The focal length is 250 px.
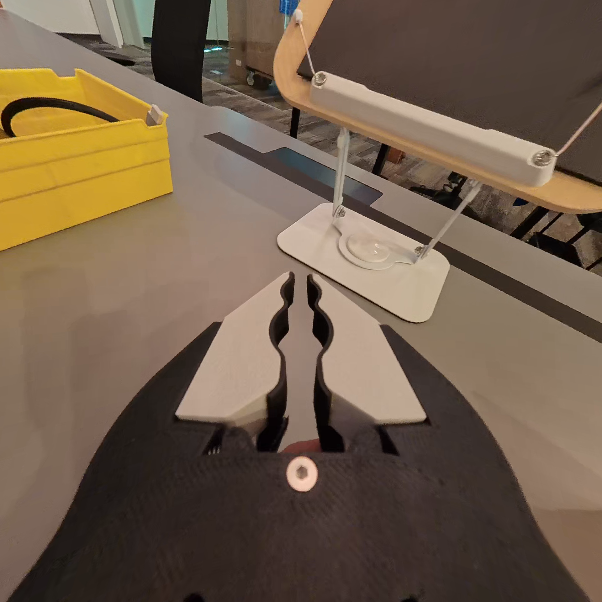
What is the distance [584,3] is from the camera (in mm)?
188

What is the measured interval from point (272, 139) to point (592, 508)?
0.735 meters

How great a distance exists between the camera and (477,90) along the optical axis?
0.663 ft

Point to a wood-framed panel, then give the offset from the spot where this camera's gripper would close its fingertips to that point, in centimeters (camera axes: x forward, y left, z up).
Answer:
(456, 65), offset (5.5, -12.7, 17.9)

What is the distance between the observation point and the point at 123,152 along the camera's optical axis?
0.989 ft

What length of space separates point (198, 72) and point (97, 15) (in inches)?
181.22

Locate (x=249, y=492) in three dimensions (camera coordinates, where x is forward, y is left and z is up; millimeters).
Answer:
(47, 10, -36)

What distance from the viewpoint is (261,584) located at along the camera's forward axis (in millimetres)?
37

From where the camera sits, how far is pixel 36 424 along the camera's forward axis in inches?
7.14

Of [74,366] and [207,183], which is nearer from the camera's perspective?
[74,366]

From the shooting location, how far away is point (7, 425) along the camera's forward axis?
0.585ft

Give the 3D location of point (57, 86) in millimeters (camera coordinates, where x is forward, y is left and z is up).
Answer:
(363, 350, 309)

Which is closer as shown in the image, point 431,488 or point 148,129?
point 431,488

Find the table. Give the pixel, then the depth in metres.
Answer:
(163, 293), 0.270 metres

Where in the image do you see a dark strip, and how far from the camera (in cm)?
(293, 163), 52.7 cm

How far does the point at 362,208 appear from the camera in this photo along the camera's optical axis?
45.1 cm

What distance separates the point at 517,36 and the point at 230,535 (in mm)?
343

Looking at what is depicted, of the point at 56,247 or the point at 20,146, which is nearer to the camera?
the point at 20,146

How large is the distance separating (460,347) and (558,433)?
0.107m

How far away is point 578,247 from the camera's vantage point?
1.989 m
